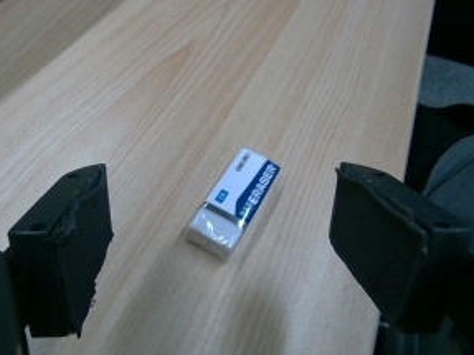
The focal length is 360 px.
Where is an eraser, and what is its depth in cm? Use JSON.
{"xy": [225, 213], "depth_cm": 12.5}
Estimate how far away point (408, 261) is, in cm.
7.4
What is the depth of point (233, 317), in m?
0.119
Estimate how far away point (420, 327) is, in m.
0.077
